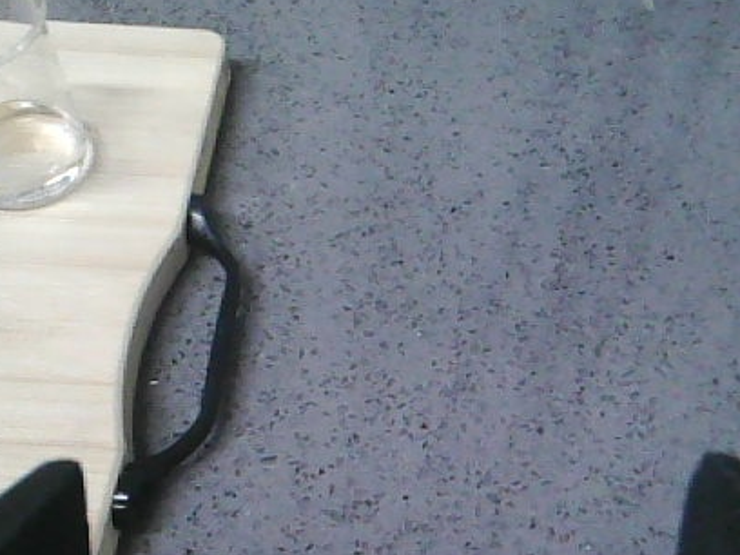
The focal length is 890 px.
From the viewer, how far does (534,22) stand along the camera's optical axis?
14.86 inches

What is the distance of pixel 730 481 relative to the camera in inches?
4.04

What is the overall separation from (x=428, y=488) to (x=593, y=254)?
10.4 cm

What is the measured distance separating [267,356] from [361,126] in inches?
4.19

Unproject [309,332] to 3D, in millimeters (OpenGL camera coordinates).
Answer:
(-19, -18, -284)

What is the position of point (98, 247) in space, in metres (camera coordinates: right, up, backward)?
(-0.085, 0.009, -0.281)

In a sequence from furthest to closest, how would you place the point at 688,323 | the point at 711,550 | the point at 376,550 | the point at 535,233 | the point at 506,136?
the point at 506,136
the point at 535,233
the point at 688,323
the point at 376,550
the point at 711,550

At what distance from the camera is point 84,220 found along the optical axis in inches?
11.34

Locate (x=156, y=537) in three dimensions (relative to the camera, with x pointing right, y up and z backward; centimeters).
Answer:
(-5.8, -7.1, -24.5)

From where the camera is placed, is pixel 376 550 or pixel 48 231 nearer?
pixel 376 550

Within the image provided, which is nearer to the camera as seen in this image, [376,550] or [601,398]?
[376,550]

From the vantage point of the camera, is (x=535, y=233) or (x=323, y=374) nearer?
(x=323, y=374)

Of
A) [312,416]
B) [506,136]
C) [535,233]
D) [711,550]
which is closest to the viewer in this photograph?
[711,550]

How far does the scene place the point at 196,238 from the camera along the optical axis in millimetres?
294

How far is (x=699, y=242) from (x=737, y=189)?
0.103 ft

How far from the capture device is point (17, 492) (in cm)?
10.2

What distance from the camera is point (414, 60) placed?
14.26 inches

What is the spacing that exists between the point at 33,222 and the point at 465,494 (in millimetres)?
160

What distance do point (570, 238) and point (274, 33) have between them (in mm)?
154

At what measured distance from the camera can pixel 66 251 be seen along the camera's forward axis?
0.922ft

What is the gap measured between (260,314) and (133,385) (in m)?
0.046

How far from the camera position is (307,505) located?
25.0 cm

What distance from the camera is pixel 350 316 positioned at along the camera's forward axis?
0.288 m
